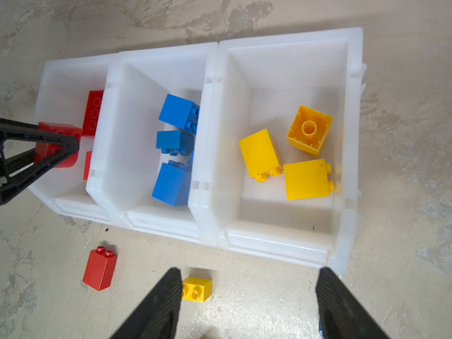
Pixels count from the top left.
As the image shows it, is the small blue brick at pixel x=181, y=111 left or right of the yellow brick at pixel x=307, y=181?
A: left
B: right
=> A: left
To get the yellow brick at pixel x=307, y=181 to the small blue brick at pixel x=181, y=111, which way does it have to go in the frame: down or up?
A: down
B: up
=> B: up
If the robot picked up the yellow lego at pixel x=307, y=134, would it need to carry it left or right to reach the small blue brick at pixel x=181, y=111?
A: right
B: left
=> B: left
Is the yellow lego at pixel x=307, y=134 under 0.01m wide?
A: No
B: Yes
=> A: No
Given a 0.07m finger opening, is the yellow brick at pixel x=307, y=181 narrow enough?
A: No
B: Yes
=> B: Yes
